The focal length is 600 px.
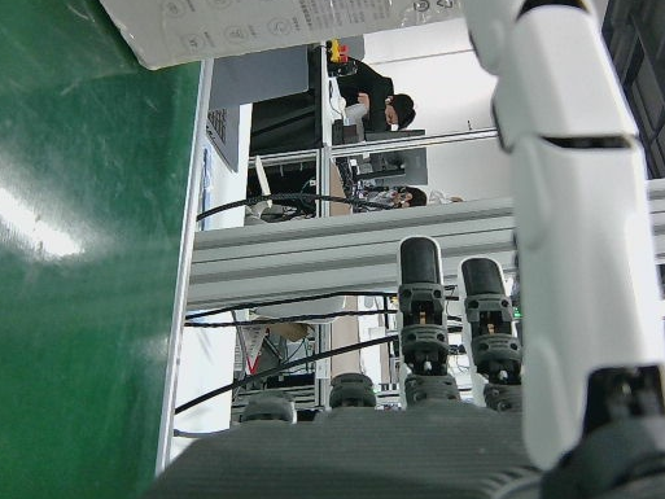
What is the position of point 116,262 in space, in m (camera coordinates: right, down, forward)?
(-0.092, 0.005, 0.262)

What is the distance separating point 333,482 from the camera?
106mm

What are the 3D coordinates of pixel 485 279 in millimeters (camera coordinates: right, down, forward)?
(65, 13, 252)

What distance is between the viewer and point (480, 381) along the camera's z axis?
0.224m

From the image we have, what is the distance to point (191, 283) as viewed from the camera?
0.490m

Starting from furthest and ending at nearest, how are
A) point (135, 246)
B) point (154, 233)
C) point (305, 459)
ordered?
1. point (154, 233)
2. point (135, 246)
3. point (305, 459)

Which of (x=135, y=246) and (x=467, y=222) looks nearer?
(x=135, y=246)

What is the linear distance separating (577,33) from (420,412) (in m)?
0.086

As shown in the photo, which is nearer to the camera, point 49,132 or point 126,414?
point 49,132

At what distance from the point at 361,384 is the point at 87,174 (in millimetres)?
136

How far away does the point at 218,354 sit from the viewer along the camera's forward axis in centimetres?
114.9

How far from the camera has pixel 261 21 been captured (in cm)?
29.0

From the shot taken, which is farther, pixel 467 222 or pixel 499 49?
pixel 467 222

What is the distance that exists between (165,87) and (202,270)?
0.187m

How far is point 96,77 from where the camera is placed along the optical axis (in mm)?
259

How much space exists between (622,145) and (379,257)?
1.195 ft

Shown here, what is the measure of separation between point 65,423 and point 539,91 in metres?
0.191

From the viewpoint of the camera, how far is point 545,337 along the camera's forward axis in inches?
3.93

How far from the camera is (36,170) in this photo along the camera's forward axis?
21.1 centimetres

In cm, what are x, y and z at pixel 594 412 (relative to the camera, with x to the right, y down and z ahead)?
(4.1, 2.6, 9.3)

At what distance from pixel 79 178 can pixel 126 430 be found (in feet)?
0.346

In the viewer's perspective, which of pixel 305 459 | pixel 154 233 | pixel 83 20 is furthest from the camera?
pixel 154 233

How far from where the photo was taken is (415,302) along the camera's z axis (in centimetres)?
23.9
